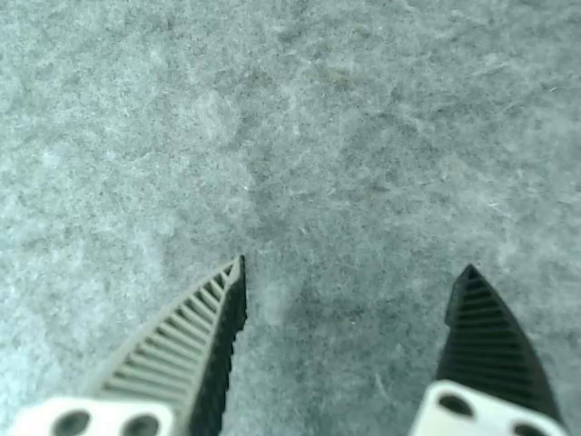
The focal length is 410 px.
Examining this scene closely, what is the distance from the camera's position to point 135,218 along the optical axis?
163 mm

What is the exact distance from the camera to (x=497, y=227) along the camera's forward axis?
6.12 inches

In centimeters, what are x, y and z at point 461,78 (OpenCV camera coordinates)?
(7.0, -5.3, 16.2)

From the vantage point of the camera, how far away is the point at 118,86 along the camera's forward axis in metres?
0.17

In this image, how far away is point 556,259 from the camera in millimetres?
154

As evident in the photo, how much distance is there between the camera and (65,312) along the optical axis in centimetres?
15.9

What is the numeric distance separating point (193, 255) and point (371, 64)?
10.2cm

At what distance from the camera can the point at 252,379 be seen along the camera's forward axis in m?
0.15

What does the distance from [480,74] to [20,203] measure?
18.8 cm

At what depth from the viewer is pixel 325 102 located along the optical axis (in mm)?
163

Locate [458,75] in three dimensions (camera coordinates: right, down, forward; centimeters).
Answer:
(6.9, -5.4, 16.3)

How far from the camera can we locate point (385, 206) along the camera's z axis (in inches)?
6.19

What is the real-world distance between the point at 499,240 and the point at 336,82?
3.40 inches

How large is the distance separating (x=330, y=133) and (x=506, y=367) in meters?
0.10

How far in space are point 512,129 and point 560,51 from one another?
38 millimetres

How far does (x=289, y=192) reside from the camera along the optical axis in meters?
0.16

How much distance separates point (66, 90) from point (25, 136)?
0.03 m

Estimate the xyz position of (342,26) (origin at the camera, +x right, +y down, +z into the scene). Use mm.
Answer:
(24, -75, 166)
